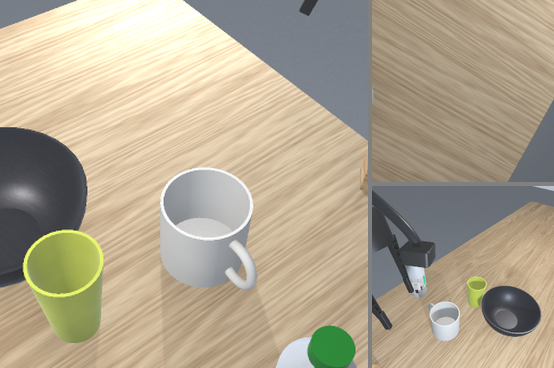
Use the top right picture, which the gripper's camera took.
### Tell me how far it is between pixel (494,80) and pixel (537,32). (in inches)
It's about 4.1 in.

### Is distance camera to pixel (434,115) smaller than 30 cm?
no

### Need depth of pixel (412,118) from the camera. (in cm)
35.7 cm, roughly.

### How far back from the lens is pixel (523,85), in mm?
384 mm.

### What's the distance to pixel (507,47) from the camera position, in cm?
I'd estimate 38.2 cm.

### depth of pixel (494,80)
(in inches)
Its depth is about 14.8 in.

